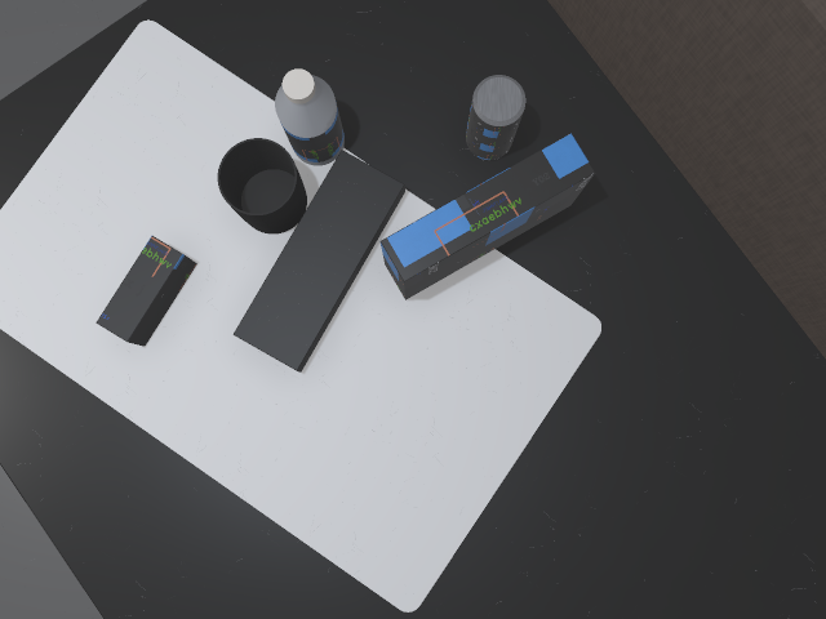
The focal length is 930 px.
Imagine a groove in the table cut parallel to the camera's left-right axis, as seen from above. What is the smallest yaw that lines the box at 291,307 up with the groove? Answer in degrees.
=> 61
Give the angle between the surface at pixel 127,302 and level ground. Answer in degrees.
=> 0
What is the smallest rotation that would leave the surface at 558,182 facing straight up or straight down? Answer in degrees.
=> 1
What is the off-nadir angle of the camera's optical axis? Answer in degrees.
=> 6
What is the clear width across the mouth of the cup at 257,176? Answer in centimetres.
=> 7.6
